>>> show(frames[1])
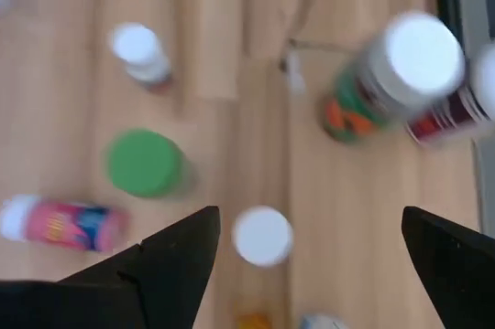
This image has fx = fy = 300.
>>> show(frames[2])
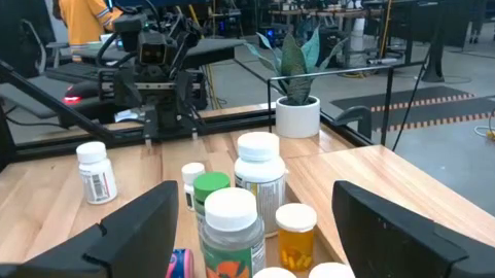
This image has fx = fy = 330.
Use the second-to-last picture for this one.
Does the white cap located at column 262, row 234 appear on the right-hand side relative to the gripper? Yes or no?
no
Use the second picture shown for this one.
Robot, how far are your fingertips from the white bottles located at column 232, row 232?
About 0.204 metres straight-line.
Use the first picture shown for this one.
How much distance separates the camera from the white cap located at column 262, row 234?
0.233 metres from the camera.
